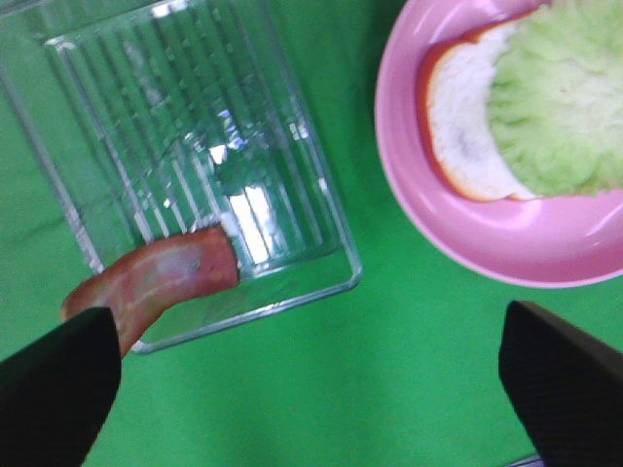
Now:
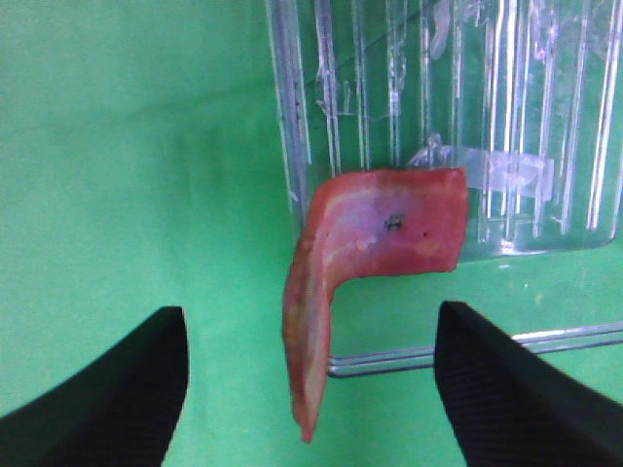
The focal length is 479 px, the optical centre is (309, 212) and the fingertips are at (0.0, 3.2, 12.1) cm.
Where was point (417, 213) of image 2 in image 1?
[203, 256]
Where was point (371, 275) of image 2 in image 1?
[190, 299]
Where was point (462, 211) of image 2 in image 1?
[228, 249]
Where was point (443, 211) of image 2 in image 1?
[217, 252]
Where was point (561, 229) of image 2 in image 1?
[301, 248]
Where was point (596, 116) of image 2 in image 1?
[292, 181]
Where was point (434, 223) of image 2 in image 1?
[214, 260]
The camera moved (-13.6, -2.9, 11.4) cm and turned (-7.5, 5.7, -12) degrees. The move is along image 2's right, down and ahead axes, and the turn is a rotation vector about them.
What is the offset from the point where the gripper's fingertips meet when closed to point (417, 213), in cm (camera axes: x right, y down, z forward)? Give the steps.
Match in image 1: (203, 256)
Lens distortion: small
Corrected for the turn = (203, 256) rotated by (7.5, -5.7, 12) degrees = (152, 165)
Parallax in x = 152 - 417 = -265 px
Pixels from centre = 152 - 309 = -157 px
Depth = (focal length × move right - pixels from centre × move ahead) / parallax = (479 × (-13.6) - (-157) × 11.4) / (-265) = (-6514.4 - (-1789.8)) / (-265) = -4724.6 / (-265) = 17.8 cm
Right of the camera = (x - centre x) × depth / focal length = (417 - 309) × 17.8 / 479 = 4.0 cm
Down from the camera = (y - centre y) × depth / focal length = (213 - 212) × 17.8 / 479 = 0.0 cm
From the fingertips = (right, down, depth) - fingertips = (4.0, 0.0, 17.8) - (0.0, 3.2, 12.1) = (4.0, -3.2, 5.7) cm
Is that point where the fingertips would close? no
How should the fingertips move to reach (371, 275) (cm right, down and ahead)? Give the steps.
Match in image 1: (190, 299)
Lens distortion: small
Corrected for the turn = (190, 299) rotated by (7.5, -5.7, 12) degrees = (131, 205)
Parallax in x = 131 - 371 = -240 px
Pixels from centre = 131 - 309 = -178 px
Depth = (focal length × move right - pixels from centre × move ahead) / parallax = (479 × (-13.6) - (-178) × 11.4) / (-240) = (-6514.4 - (-2029.2)) / (-240) = -4485.2 / (-240) = 18.7 cm
Right of the camera = (x - centre x) × depth / focal length = (371 - 309) × 18.7 / 479 = 2.4 cm
Down from the camera = (y - centre y) × depth / focal length = (275 - 212) × 18.7 / 479 = 2.5 cm
From the fingertips = (right, down, depth) - fingertips = (2.4, 2.5, 18.7) - (0.0, 3.2, 12.1) = (2.4, -0.7, 6.6) cm
Is that point where the fingertips would close? no
